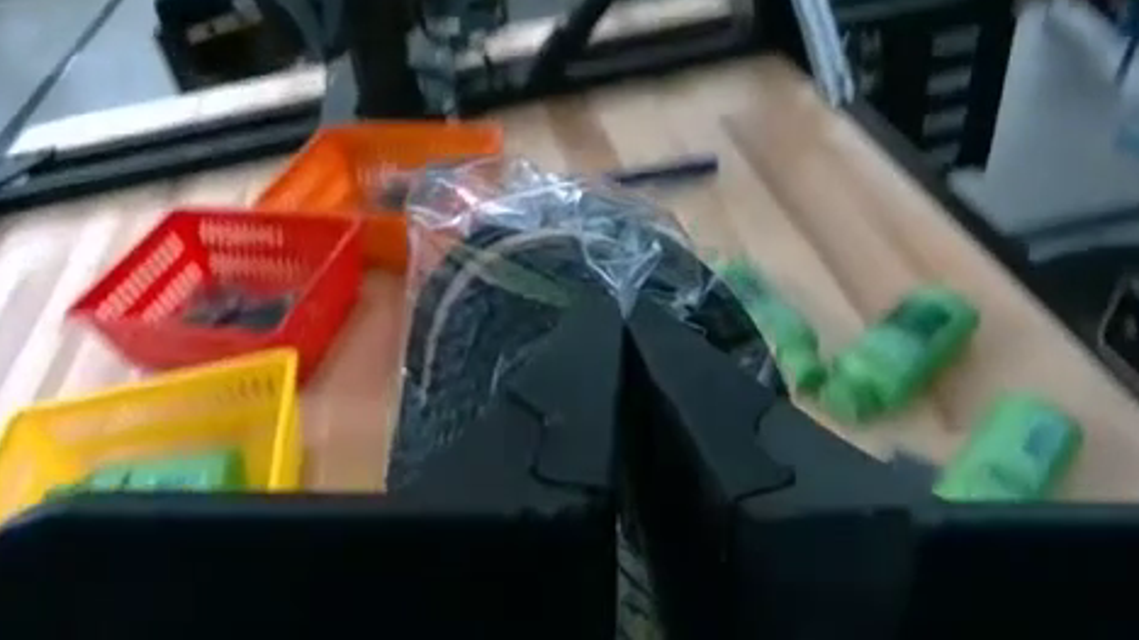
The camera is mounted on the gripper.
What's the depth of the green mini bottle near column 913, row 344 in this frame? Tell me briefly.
45.9 centimetres, roughly.
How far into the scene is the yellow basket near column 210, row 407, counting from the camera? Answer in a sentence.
I'd say 48.5 centimetres.
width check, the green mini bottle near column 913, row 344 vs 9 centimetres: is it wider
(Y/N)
N
